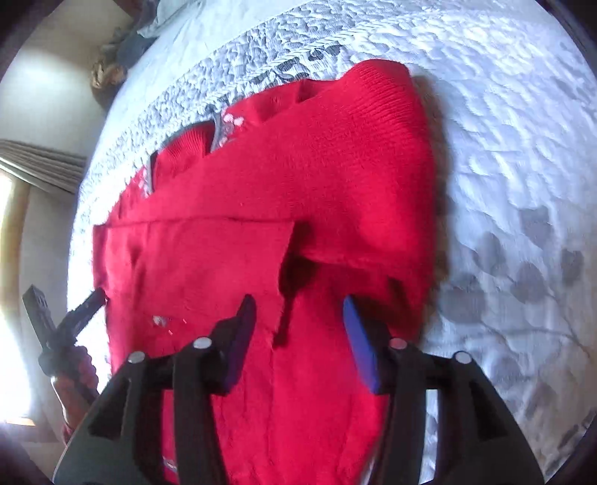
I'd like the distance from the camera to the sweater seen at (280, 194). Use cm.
15.8
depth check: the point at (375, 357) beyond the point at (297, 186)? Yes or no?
no
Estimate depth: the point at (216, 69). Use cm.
26.5
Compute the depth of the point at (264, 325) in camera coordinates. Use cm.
14.8
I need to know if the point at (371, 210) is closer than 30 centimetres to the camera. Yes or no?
yes
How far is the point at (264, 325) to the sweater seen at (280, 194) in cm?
9.1
